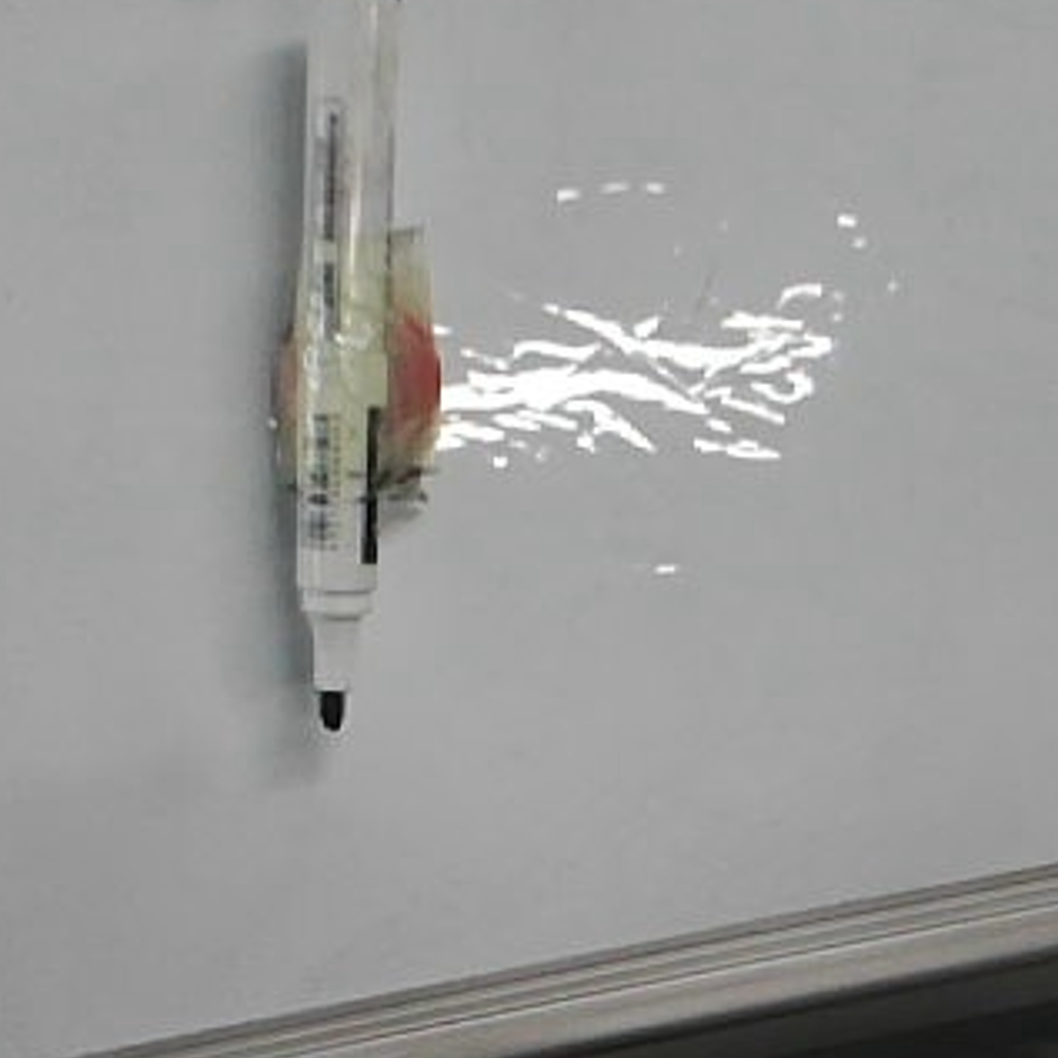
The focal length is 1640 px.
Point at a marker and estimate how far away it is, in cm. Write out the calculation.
Position in the image: (342, 292)
Endpoints: (294, 338), (384, 341)
Size in pixels = sqrt((384 - 294)^2 + (341 - 338)^2) = 90 px
True size ≈ 1.6 cm
Depth = focal length * true size / size in pixels = 1640 * 1.6 / 90 = 29.2 cm
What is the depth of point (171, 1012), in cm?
31.6
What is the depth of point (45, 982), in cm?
31.1
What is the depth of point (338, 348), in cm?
29.1
